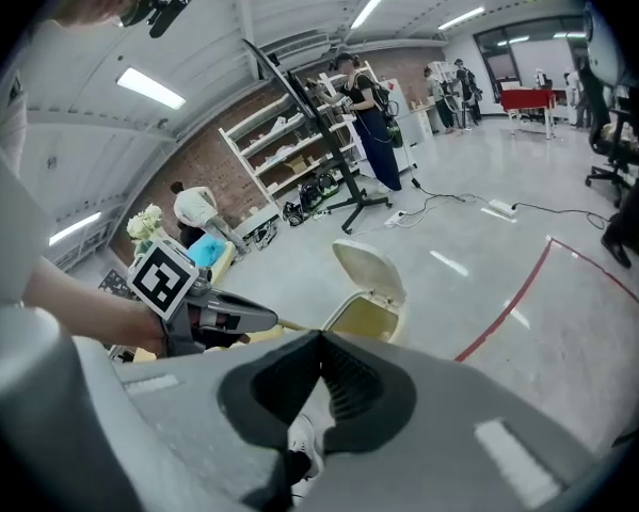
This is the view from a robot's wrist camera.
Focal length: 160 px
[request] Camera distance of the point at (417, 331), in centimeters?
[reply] 66.8 centimeters, roughly.
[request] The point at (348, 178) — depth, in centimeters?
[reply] The point at (348, 178) sits about 150.1 centimeters away.
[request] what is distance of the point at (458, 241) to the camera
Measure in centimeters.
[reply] Depth: 86.1 centimeters.
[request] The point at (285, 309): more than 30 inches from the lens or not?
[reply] Yep.
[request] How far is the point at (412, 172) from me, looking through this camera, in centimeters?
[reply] Close to 190.3 centimeters.
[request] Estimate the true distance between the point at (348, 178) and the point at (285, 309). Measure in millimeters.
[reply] approx 1351 millimeters
